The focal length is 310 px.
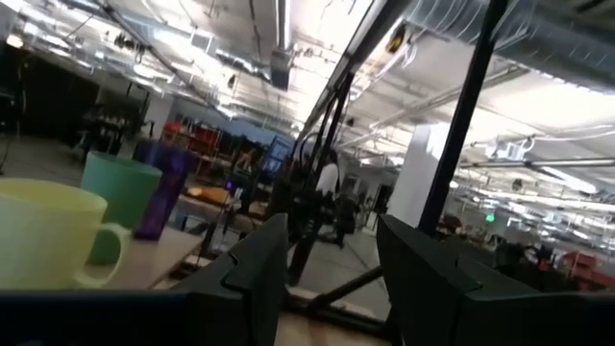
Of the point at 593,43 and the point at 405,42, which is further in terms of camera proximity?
the point at 405,42

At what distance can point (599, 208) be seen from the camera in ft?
14.859

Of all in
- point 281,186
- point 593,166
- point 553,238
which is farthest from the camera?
point 553,238

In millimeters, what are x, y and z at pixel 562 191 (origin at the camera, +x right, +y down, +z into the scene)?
(3886, 248, 4728)

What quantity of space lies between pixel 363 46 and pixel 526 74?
5.185ft

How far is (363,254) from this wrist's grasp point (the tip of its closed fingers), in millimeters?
5343

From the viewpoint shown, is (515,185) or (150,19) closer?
(150,19)

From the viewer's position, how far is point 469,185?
5015 mm

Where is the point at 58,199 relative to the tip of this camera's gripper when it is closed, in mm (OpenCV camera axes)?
(-254, 4, 189)

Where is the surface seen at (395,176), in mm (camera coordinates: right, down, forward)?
(1379, 12, 5007)

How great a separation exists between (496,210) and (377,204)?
1.891 meters

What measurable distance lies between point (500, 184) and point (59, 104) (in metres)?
6.675

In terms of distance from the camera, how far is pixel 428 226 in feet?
2.470

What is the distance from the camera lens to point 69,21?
441.0 centimetres

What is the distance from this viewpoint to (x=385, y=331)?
77.1 cm

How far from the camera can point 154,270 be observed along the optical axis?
1.331 ft

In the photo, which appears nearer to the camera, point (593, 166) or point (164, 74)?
point (593, 166)

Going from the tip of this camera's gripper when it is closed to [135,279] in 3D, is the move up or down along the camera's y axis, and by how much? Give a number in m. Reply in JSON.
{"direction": "down", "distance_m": 0.104}

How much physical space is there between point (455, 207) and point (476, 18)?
11.751 ft

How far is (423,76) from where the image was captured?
377.3 cm

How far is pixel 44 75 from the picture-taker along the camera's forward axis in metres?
4.223

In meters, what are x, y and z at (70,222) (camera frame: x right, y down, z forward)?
(-0.201, 0.039, 0.259)

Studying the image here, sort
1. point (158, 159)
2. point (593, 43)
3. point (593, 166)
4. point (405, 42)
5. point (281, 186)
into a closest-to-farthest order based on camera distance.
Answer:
point (158, 159), point (281, 186), point (593, 43), point (405, 42), point (593, 166)

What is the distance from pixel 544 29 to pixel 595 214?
399.7 cm

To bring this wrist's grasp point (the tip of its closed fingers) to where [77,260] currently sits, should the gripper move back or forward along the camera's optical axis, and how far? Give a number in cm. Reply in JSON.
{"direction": "forward", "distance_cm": 16.8}

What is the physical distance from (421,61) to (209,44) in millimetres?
2914

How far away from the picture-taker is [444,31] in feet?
7.323
